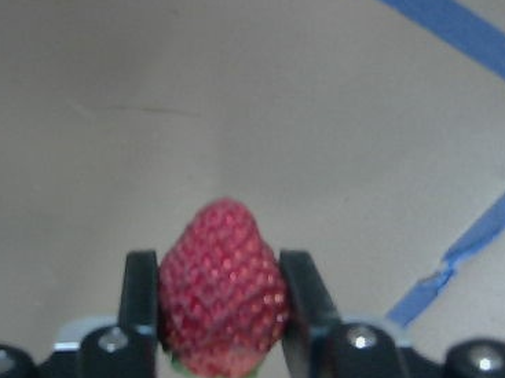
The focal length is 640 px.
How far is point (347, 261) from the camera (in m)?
0.231
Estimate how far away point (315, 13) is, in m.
0.191
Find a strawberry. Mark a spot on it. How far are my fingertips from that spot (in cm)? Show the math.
Where the fingertips would meet: pixel (219, 294), depth ≈ 15.9 cm
Strawberry: pixel (222, 285), depth ≈ 13.6 cm
Ahead = object depth - fingertip depth = 13.6 - 15.9 = -2.3 cm
Right of the fingertips ≈ -0.1 cm
Down from the fingertips ≈ -0.8 cm
Total distance = √(ahead² + right² + down²) = √((-2.3)² + (-0.1)² + (-0.8)²) = 2.4 cm
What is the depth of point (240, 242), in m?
0.141
